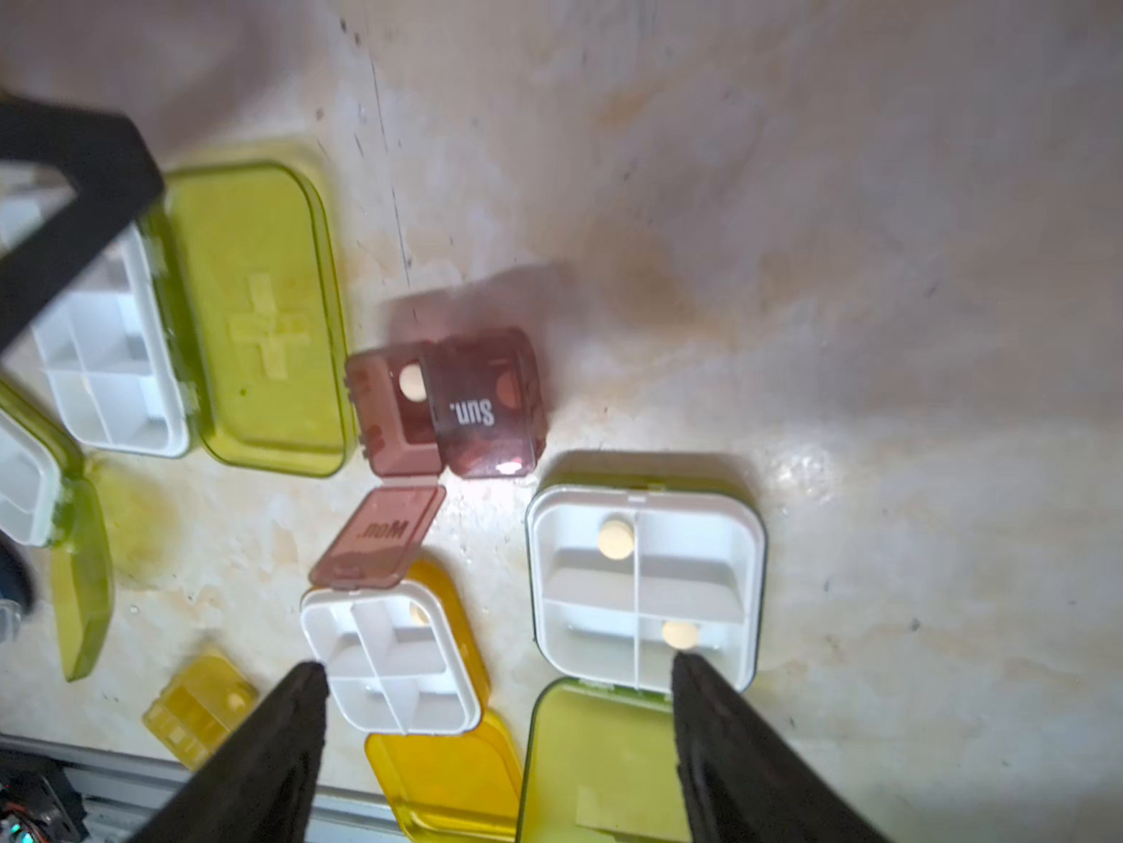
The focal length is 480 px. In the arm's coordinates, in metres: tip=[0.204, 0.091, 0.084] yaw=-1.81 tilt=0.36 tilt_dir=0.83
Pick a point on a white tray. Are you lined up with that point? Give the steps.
White tray: at (643, 576)
Where the gripper would land: (558, 533)
Offset right in the image ~ 0.027 m
Offset up in the image ~ -0.009 m
Image right, in the arm's axes = (cos(yaw), sin(yaw)) = (cos(-1.81), sin(-1.81)) = (-0.237, -0.972)
Image up, in the arm's axes = (-sin(yaw), cos(yaw)) = (0.972, -0.237)
Move = offset right * image right + offset up * image up = 0.027 * (-0.237, -0.972) + (-0.009) * (0.972, -0.237) = (-0.015, -0.024) m
Target = tip + move = (0.204, 0.091) + (-0.015, -0.024) = (0.189, 0.067) m
Distance to move = sqrt((-0.015)**2 + (-0.024)**2) = 0.028 m
Lined up (within 0.02 m)? 0.028 >= 0.02, so no
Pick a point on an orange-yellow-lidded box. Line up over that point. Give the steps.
Orange-yellow-lidded box: at (396, 666)
Where the gripper would land: (558, 533)
Offset right in the image ~ -0.061 m
Offset up in the image ~ -0.065 m
Image right, in the arm's axes = (cos(yaw), sin(yaw)) = (cos(-1.81), sin(-1.81)) = (-0.237, -0.972)
Image up, in the arm's axes = (-sin(yaw), cos(yaw)) = (0.972, -0.237)
Move = offset right * image right + offset up * image up = -0.061 * (-0.237, -0.972) + (-0.065) * (0.972, -0.237) = (-0.049, 0.075) m
Target = tip + move = (0.204, 0.091) + (-0.049, 0.075) = (0.155, 0.166) m
Distance to move = sqrt((-0.049)**2 + 0.075**2) = 0.090 m
Lined up before the move (within 0.02 m)? 0.090 >= 0.02, so no
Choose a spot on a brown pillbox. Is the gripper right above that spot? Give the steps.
Brown pillbox: at (447, 409)
Where the gripper would land: (558, 533)
Offset right in the image ~ -0.032 m
Offset up in the image ~ 0.039 m
Image right, in the arm's axes = (cos(yaw), sin(yaw)) = (cos(-1.81), sin(-1.81)) = (-0.237, -0.972)
Image up, in the arm's axes = (-sin(yaw), cos(yaw)) = (0.972, -0.237)
Move = offset right * image right + offset up * image up = -0.032 * (-0.237, -0.972) + 0.039 * (0.972, -0.237) = (0.045, 0.022) m
Target = tip + move = (0.204, 0.091) + (0.045, 0.022) = (0.249, 0.113) m
Distance to move = sqrt(0.045**2 + 0.022**2) = 0.050 m
Lined up (within 0.02 m)? 0.050 >= 0.02, so no
